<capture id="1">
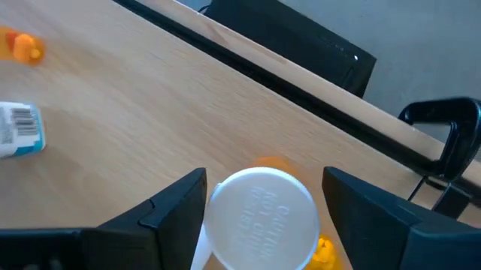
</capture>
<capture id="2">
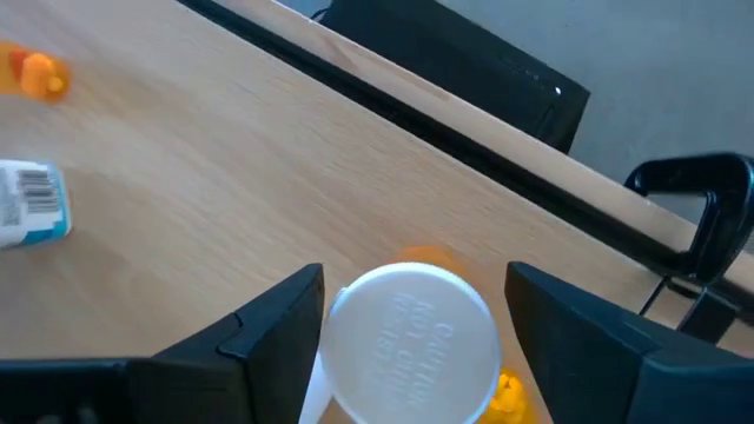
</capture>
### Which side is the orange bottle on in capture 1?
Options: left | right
left

